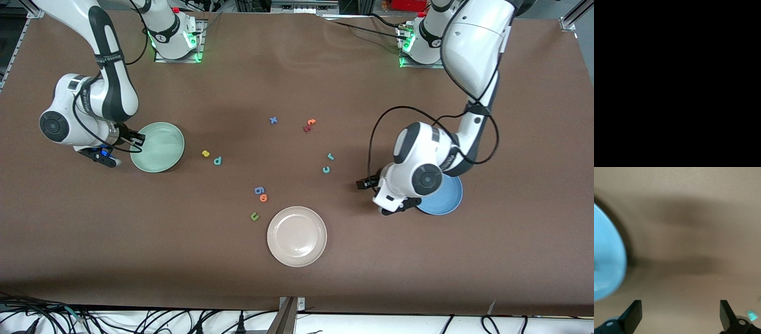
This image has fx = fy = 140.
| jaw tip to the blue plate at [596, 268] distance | 16.5 centimetres |
